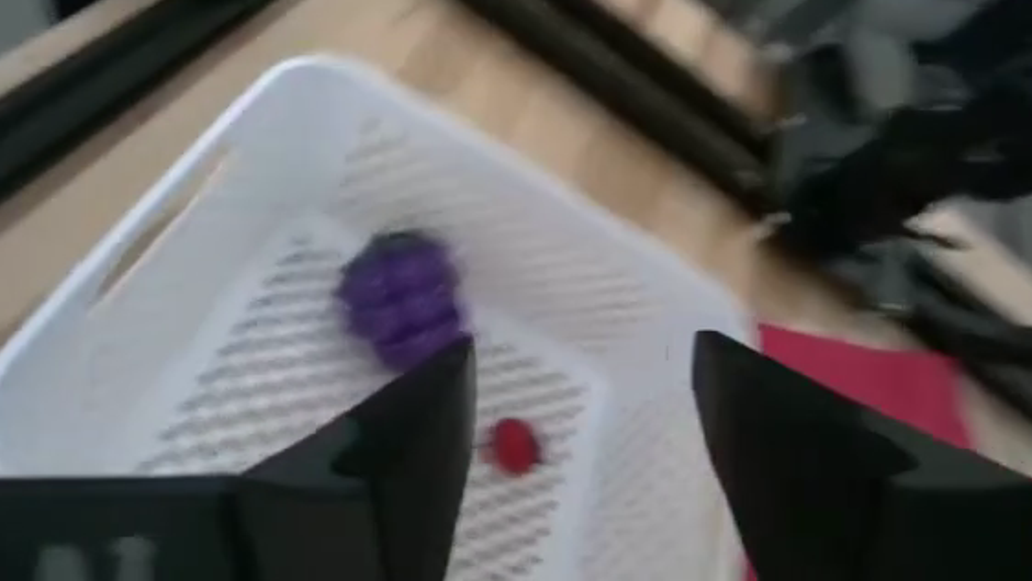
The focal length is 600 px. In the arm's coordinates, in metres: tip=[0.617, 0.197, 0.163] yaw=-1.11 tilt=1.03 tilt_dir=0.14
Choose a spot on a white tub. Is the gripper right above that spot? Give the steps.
White tub: pixel (274, 333)
Where the gripper would land: (374, 510)
Gap right in the image ≈ -0.048 m
Gap up in the image ≈ 0.058 m
Image right, in the arm's axes = (cos(yaw), sin(yaw)) = (cos(-1.11), sin(-1.11)) = (0.445, -0.896)
Image up, in the arm's axes = (-sin(yaw), cos(yaw)) = (0.896, 0.445)
Move = gap right · image right + gap up · image up = -0.048 · (0.445, -0.896) + 0.058 · (0.896, 0.445) = (0.031, 0.069) m
Target = tip + move = (0.617, 0.197) + (0.031, 0.069) = (0.648, 0.266) m
Distance to move = √(0.031² + 0.069²) = 0.076 m
Lined up (within 0.02 m)? 0.076 ≥ 0.02, so no
